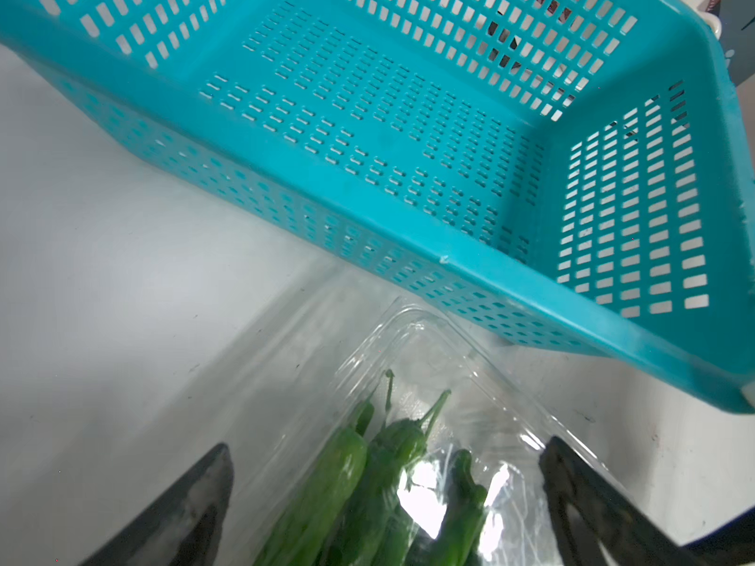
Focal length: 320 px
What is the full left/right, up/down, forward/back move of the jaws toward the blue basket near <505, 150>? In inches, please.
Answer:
4.1 inches right / 2.2 inches up / 8.7 inches forward.
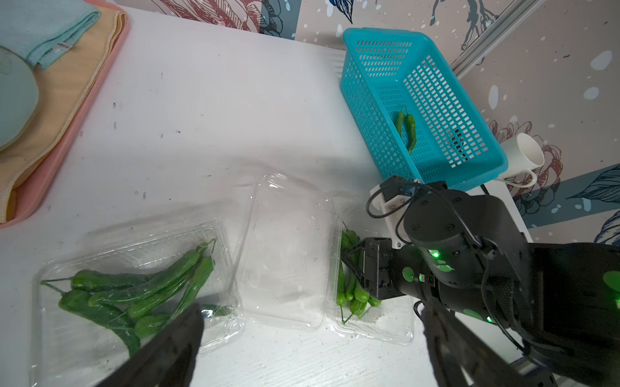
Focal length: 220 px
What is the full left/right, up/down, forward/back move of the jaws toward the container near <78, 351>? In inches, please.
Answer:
9.8 inches left / 6.5 inches down / 2.9 inches forward.
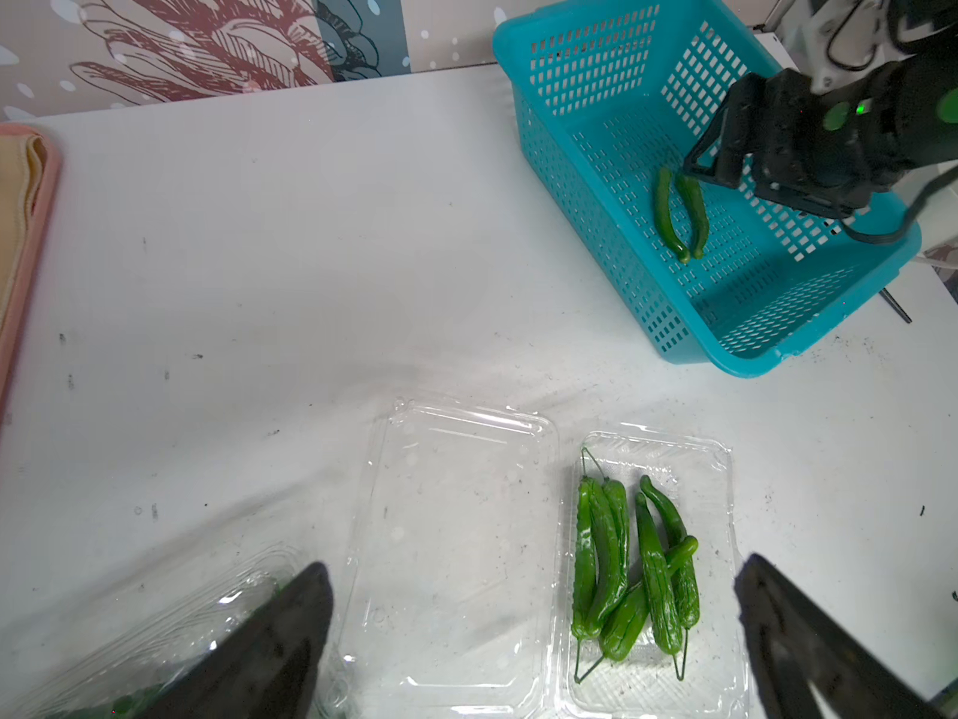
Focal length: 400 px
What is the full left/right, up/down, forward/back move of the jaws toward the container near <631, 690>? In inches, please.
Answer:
3.1 inches right / 10.2 inches down / 3.9 inches forward.
